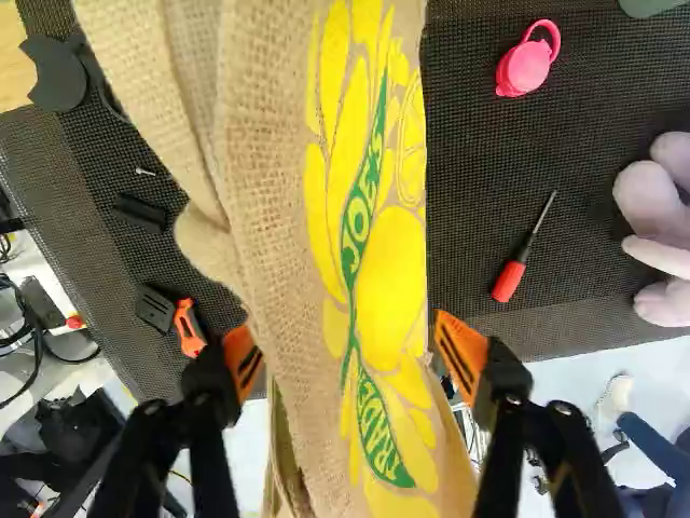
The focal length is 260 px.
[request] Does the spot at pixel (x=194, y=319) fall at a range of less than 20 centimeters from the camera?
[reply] no
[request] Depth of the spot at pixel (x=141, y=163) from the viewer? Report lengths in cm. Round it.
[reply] 32 centimeters
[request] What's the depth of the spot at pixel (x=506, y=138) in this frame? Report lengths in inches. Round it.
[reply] 13 inches
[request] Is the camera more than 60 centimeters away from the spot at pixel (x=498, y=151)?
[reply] no
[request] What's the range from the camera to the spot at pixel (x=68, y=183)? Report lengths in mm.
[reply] 326 millimeters
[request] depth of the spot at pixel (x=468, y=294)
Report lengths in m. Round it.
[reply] 0.42 meters
